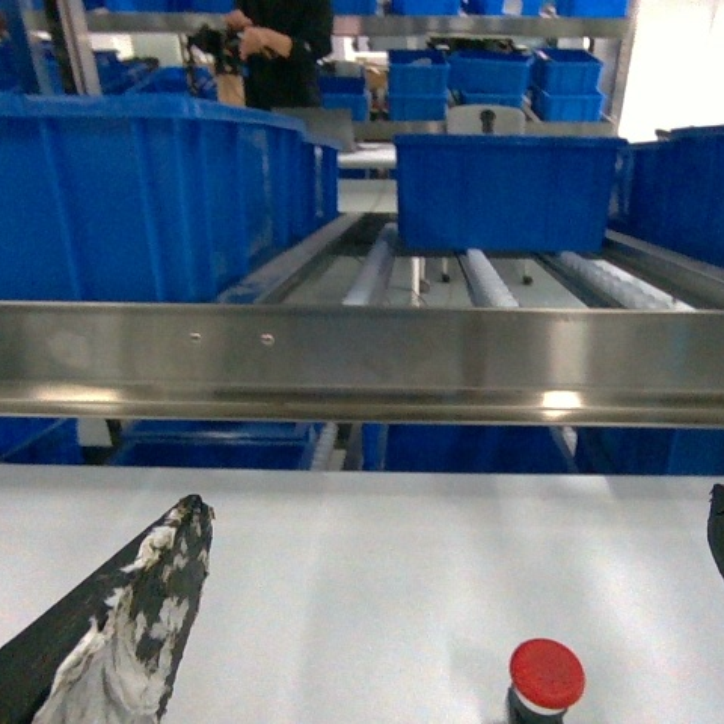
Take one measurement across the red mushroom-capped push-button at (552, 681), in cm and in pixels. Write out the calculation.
True size ≈ 3.7 cm
Edges: (510, 681), (584, 681)
Size in pixels = 584 − 510 = 74 px
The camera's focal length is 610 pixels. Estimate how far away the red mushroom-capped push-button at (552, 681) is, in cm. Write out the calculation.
Depth = focal length × true size / size in pixels = 610 × 3.7 / 74 = 30.5 cm
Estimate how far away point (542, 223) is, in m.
0.926
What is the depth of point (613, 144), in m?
0.875
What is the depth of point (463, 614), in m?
0.427
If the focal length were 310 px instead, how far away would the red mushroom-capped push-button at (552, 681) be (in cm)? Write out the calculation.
Depth = focal length × true size / size in pixels = 310 × 3.7 / 74 = 15.5 cm
